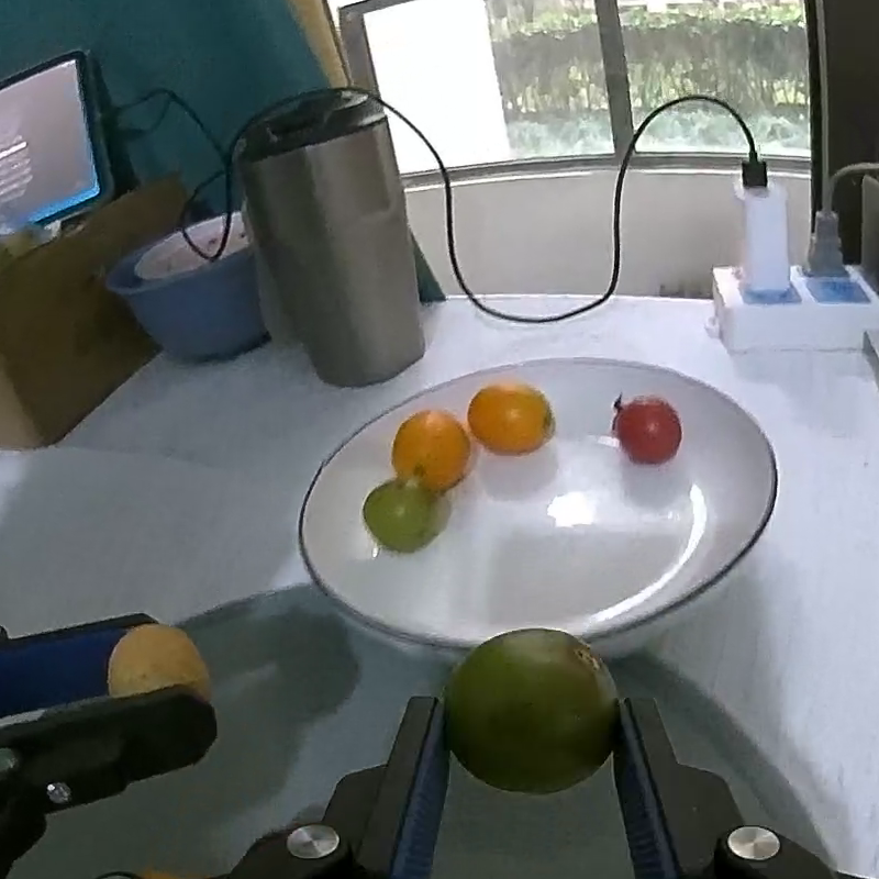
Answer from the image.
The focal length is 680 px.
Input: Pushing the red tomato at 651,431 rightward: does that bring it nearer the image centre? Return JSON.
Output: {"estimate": "no"}
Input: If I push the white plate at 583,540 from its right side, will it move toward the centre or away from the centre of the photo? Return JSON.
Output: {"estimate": "toward the centre"}
